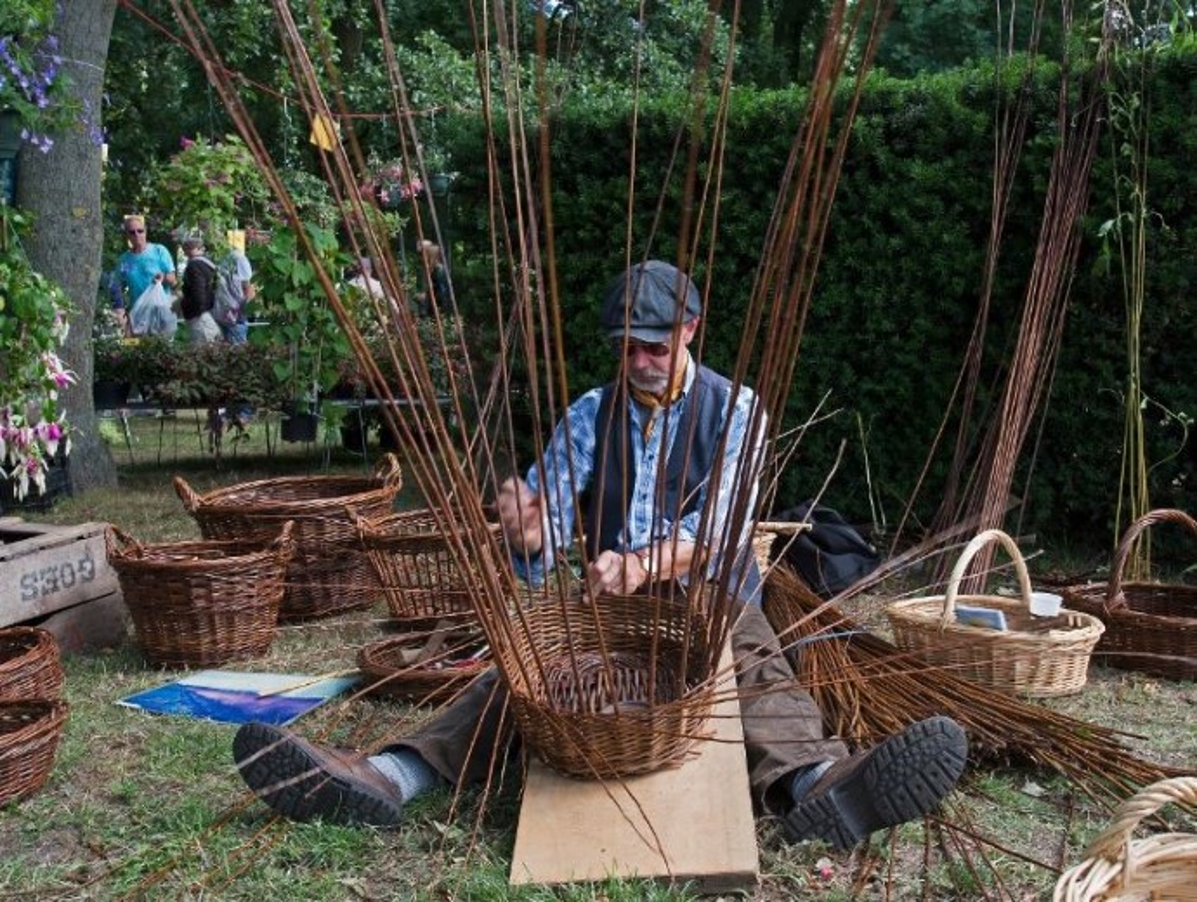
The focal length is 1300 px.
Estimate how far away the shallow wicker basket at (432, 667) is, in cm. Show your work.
Edges: (359, 688), (490, 649)
Physical span ≈ 31.4 cm
Span in the image = sqrt((490 - 359)^2 + (688 - 649)^2) = 137 px
Depth = focal length * physical span / span in the image = 1300 * 31.4 / 137 = 298.0 cm
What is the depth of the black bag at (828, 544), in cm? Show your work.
Edges: (788, 508), (856, 583)
Physical span ≈ 30.7 cm
Span in the image = sqrt((856 - 788)^2 + (583 - 508)^2) = 101 px
Depth = focal length * physical span / span in the image = 1300 * 30.7 / 101 = 395.1 cm
